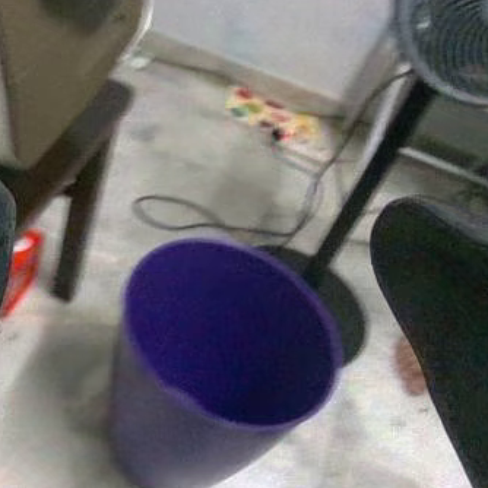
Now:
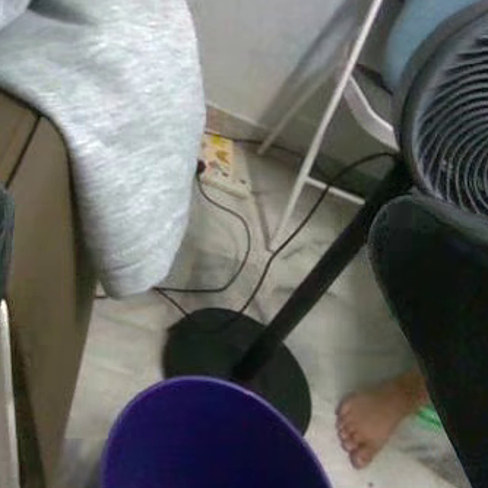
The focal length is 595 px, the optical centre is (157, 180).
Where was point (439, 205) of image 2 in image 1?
on the gripper
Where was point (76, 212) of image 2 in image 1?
out of view
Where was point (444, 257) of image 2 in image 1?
on the gripper
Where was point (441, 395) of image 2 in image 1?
on the gripper
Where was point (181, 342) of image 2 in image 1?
hidden
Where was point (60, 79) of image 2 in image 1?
out of view
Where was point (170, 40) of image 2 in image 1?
out of view
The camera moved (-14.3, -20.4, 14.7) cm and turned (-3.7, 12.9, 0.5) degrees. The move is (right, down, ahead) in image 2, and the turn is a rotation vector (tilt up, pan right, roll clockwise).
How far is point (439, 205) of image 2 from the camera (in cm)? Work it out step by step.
In image 1: it moves with the camera, so can't triangulate
Estimated depth ≈ 9.0 cm
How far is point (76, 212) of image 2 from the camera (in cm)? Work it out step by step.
In image 1: out of view, so can't triangulate
Estimated depth ≈ 21.6 cm
